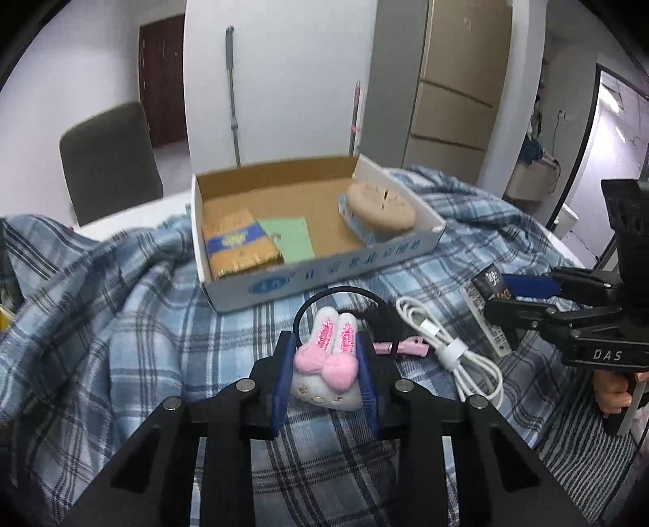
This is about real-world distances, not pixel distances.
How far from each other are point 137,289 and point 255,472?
0.513 ft

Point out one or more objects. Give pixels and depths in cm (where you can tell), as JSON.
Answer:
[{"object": "grey chair", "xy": [109, 161]}, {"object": "tan round cushion", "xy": [381, 204], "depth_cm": 24.2}, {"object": "open cardboard box", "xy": [324, 267], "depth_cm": 19.5}, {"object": "pink clip", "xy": [405, 347], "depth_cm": 15.7}, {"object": "green card", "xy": [290, 239], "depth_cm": 24.3}, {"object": "white coiled cable", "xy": [454, 348]}]

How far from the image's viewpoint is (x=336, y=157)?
0.33 meters

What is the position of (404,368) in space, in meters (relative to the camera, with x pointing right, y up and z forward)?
(0.057, -0.068, 0.164)

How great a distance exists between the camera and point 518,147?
1090 millimetres

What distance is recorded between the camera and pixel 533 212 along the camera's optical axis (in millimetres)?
1796

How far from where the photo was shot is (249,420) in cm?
6.6

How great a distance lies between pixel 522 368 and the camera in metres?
0.16

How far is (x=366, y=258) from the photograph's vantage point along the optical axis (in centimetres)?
21.1

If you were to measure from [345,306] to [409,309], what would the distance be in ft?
0.19

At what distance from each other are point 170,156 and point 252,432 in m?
3.57

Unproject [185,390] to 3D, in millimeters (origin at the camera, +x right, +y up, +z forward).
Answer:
(-93, -78, 135)

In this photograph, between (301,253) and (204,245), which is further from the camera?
(301,253)

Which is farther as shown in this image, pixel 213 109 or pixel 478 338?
pixel 213 109

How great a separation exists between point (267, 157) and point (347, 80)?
609 mm

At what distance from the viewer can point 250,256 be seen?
18.9 centimetres

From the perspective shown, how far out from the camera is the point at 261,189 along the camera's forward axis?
31.3cm

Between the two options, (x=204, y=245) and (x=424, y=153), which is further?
(x=424, y=153)
